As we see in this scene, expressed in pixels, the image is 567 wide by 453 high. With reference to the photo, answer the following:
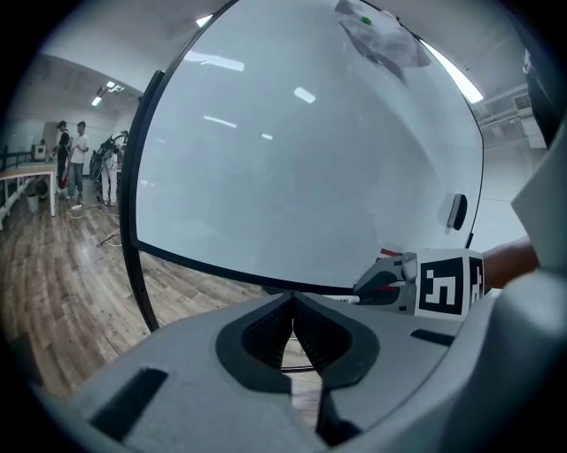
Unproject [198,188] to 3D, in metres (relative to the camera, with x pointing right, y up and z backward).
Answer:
(-0.140, 0.059, -0.180)

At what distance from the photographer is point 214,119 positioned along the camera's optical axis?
153 mm

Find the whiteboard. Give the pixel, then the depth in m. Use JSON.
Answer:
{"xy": [302, 159], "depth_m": 0.189}

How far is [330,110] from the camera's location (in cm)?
16.9

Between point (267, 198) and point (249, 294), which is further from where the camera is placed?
point (249, 294)

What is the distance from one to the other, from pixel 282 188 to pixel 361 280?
218 millimetres

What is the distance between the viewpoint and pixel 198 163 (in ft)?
0.555

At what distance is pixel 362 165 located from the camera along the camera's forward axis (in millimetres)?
202

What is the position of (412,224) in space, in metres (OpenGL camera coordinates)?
(0.298, 0.007, -0.256)

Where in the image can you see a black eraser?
(456, 210)

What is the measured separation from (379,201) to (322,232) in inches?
5.07

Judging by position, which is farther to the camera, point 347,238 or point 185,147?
point 347,238

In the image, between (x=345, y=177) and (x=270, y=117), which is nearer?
(x=270, y=117)

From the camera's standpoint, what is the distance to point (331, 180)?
0.205 m

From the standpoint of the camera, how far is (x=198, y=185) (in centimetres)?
17.9

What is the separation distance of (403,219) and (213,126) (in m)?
0.406

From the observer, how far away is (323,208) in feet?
0.710

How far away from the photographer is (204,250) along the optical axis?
0.688 feet

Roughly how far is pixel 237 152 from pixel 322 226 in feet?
0.590
